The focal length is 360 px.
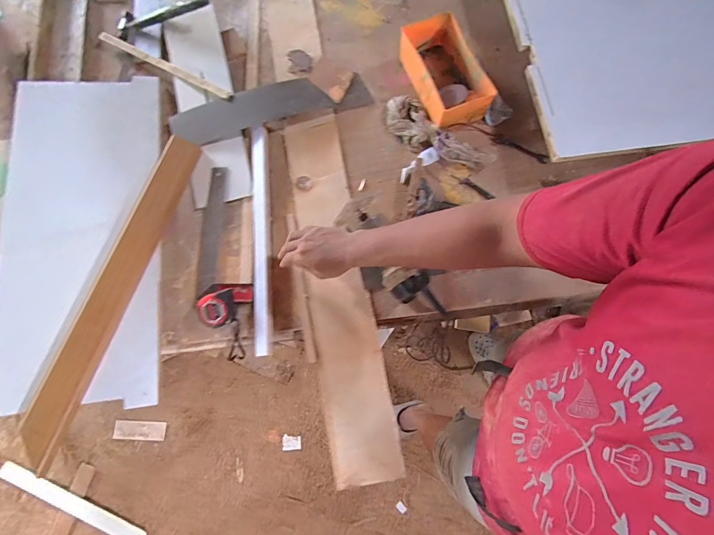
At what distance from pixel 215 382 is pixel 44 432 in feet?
2.757

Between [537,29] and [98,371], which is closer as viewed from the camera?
[98,371]

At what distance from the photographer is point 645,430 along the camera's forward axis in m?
0.244

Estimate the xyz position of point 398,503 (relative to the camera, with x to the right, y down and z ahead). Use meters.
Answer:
(0.151, 0.867, 1.309)

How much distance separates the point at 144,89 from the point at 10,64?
0.376 m

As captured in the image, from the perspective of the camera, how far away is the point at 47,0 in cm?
90.6

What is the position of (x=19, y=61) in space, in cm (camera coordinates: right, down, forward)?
(-82.6, -50.5, 87.4)

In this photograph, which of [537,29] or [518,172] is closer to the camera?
[518,172]

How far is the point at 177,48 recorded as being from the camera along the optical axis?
2.756ft

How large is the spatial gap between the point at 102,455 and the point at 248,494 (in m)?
0.576

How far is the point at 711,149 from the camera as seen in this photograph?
0.258 meters

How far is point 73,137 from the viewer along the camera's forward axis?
0.781m

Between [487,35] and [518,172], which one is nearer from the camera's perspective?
[518,172]

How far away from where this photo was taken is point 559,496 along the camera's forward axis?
0.318 metres

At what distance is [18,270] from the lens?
0.685m

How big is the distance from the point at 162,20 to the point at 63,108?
0.300 m

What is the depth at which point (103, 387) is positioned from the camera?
0.650 metres

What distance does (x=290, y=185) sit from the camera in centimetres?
78.3

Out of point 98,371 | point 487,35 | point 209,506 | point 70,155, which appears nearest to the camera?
point 98,371

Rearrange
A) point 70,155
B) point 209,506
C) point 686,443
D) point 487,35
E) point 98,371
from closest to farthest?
point 686,443 < point 98,371 < point 70,155 < point 487,35 < point 209,506

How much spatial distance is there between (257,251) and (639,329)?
62.8 centimetres

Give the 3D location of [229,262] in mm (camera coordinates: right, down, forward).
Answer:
(-266, -11, 743)

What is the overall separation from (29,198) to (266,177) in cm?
47.5
